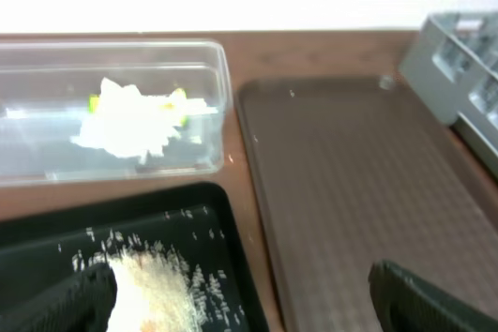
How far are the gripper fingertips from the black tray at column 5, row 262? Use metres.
0.318
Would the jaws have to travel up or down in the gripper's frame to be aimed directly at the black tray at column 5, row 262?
down
